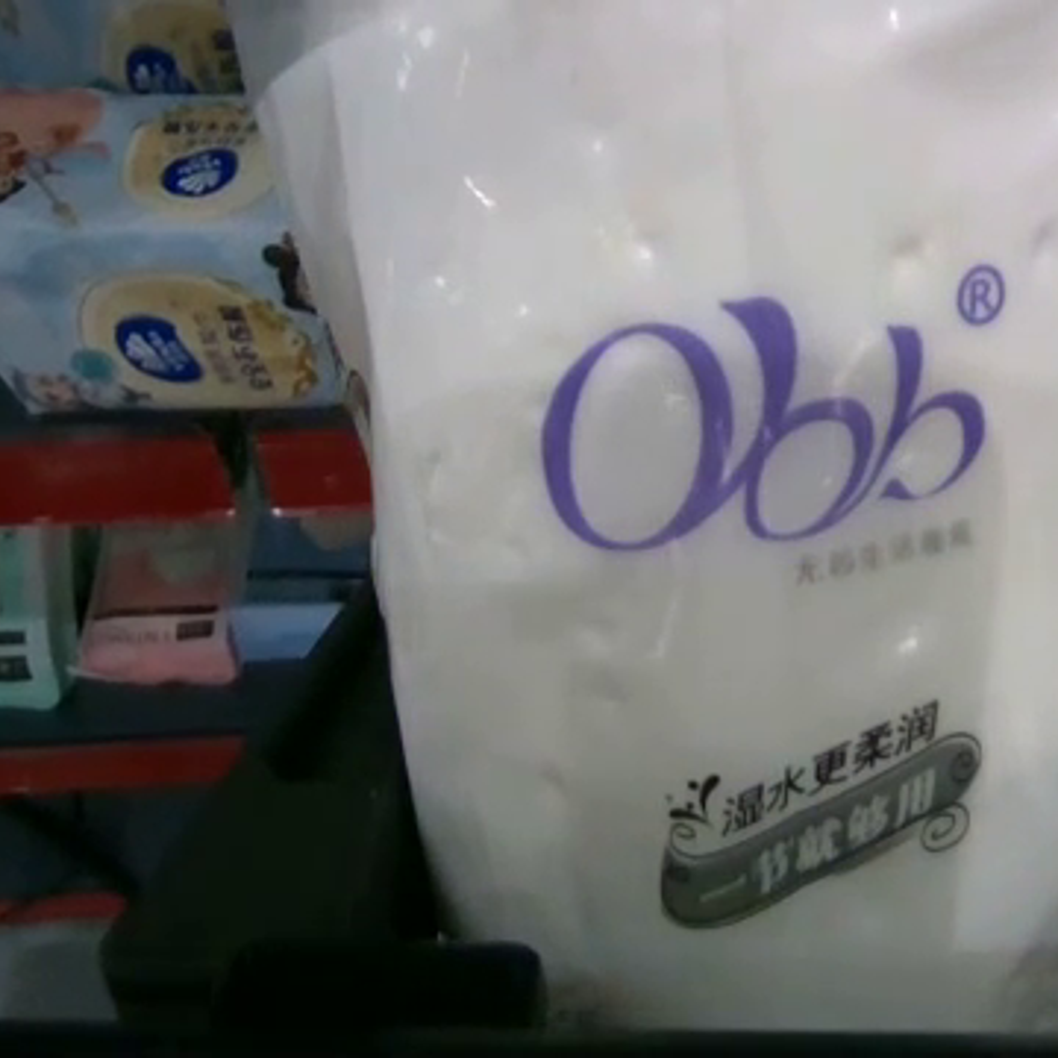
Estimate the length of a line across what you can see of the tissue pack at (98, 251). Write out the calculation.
Actual span ~ 11.1 cm
Endpoints: (96, 93), (101, 408)
Span in the image = sqrt((101 - 96)**2 + (408 - 93)**2) = 315 px
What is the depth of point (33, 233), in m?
0.30
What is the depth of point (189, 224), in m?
0.30
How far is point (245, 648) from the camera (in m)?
0.75
